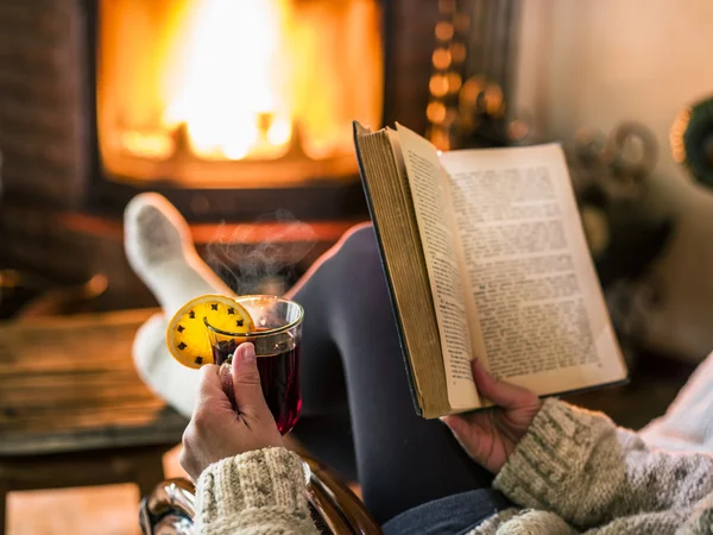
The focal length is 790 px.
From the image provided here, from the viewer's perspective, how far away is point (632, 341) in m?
2.11

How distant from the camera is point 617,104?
2168 mm

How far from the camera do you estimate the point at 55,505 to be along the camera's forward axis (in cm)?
147

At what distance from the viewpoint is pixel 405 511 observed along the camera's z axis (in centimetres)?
74

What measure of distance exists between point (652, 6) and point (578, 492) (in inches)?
66.8

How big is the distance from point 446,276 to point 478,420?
0.16 metres

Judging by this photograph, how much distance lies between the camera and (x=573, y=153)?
2.29m

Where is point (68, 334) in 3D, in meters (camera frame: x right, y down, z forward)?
(-0.47, 0.11, 1.29)

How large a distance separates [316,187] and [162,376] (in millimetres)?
1127

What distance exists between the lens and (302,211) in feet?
7.01

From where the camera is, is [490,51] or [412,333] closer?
[412,333]

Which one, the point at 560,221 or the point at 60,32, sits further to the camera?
the point at 60,32

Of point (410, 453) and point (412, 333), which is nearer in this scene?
point (412, 333)

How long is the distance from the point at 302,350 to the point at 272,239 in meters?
1.19

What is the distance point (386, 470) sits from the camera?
77 cm

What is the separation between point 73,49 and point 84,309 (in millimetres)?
649

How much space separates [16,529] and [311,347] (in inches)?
32.5

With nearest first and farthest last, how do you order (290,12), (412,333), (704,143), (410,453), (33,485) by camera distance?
(412,333) < (410,453) < (33,485) < (704,143) < (290,12)

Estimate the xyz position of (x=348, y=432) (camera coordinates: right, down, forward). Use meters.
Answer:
(-0.01, 0.20, 0.94)

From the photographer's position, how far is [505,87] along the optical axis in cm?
236

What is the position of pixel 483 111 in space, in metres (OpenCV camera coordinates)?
(0.35, -0.43, 2.19)

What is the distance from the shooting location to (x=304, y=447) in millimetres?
978

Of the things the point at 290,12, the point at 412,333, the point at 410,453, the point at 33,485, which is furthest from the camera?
the point at 290,12
